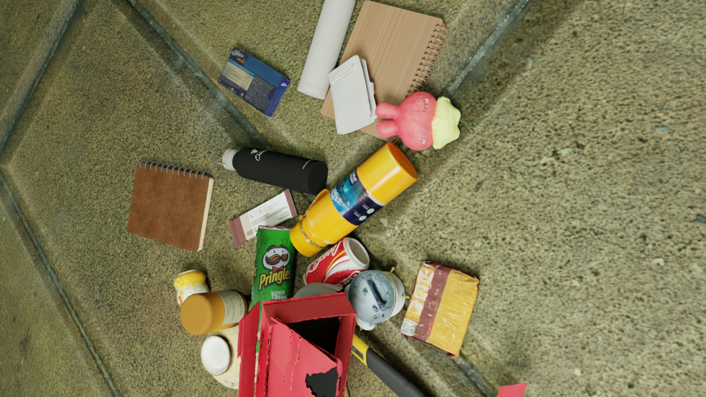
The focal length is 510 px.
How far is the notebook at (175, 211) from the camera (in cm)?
108.5
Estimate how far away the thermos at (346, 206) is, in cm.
84.1
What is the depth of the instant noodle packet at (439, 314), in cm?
76.4
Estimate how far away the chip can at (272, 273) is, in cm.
90.2
